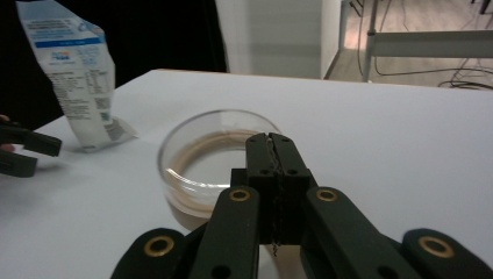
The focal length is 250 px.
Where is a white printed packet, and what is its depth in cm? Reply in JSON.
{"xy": [68, 41], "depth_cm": 30.6}
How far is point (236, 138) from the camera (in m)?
0.189
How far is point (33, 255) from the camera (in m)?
0.236
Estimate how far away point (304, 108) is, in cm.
38.8
